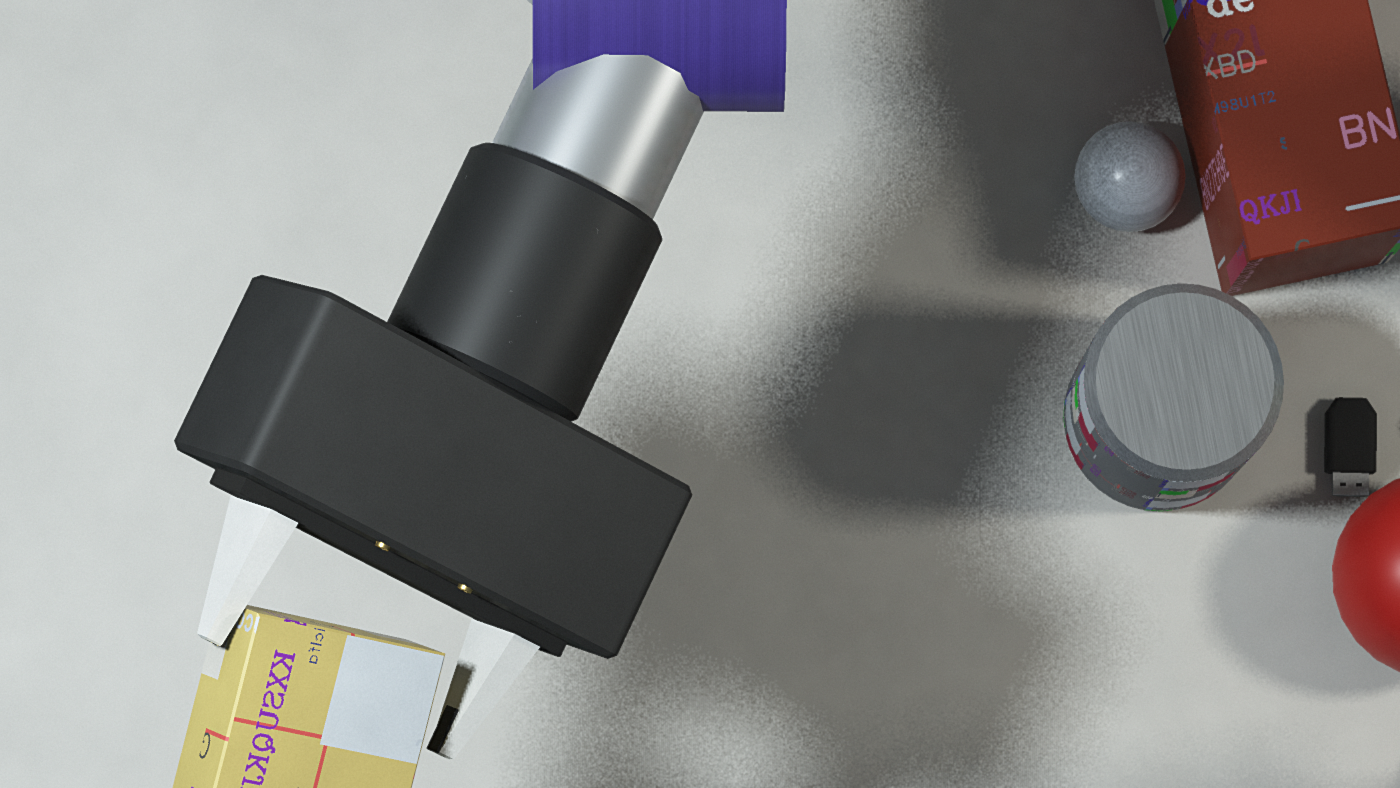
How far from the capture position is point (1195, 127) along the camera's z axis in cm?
206.3

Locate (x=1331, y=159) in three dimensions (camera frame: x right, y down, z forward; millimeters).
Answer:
(236, -88, 1999)

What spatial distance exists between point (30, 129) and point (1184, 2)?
453 mm

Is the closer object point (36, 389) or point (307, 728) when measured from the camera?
point (307, 728)

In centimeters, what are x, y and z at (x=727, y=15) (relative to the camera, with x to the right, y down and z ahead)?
(0.9, -12.3, 173.9)

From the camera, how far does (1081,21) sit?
6.898 ft

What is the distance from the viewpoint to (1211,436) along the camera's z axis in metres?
1.971

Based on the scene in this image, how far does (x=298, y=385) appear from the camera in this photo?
1.694 meters

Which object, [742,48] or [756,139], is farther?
[756,139]

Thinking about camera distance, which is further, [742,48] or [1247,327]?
[1247,327]

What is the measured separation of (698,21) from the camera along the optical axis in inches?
68.47

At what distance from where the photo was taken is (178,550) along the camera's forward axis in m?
2.073

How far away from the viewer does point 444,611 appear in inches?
81.51

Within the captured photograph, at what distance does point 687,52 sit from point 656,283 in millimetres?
352

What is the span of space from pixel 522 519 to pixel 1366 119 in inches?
16.85

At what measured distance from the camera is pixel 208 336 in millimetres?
2084

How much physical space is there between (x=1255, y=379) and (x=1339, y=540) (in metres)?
0.097

